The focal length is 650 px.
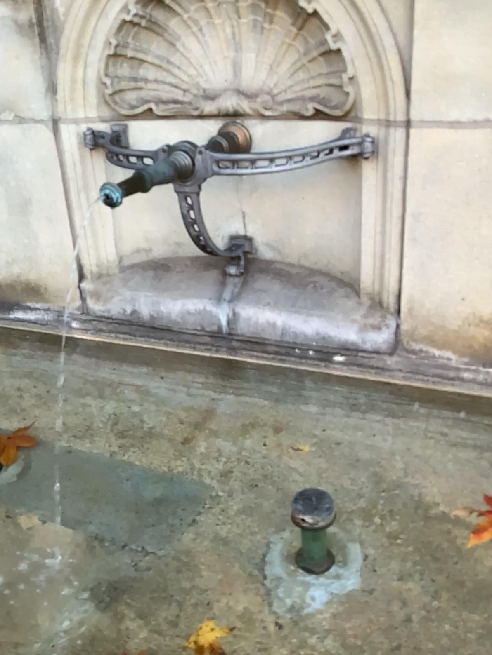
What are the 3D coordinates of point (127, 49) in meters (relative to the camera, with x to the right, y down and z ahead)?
(-0.30, -0.70, 1.60)

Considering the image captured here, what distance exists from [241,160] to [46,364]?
1.05m

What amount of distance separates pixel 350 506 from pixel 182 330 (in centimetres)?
70

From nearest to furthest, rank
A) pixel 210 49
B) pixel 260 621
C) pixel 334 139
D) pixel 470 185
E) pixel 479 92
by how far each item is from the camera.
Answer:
1. pixel 260 621
2. pixel 479 92
3. pixel 470 185
4. pixel 334 139
5. pixel 210 49

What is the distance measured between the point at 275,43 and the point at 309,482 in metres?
1.03

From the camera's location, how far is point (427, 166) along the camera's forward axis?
1.38 m

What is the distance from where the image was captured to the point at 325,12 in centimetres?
137

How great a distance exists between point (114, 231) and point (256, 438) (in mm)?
725

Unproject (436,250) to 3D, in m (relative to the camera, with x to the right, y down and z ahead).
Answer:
(0.43, -0.18, 1.45)

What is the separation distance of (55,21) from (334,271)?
0.94 meters

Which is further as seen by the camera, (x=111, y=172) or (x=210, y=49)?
(x=111, y=172)

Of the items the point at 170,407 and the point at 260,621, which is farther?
the point at 170,407

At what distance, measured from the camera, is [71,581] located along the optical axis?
111cm

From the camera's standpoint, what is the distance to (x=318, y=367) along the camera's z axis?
5.58ft

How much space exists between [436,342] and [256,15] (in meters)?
0.88

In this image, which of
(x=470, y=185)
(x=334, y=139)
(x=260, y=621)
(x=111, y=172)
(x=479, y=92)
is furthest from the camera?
(x=111, y=172)

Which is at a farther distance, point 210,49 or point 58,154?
point 58,154

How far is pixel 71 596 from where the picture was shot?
3.53 feet

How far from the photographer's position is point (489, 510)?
1.20 m

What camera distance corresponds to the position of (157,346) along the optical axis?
1.87 metres

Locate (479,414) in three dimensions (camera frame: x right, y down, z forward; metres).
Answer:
(0.57, 0.21, 1.59)

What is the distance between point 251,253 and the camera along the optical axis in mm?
1781

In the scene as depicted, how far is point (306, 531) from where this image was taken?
119 cm
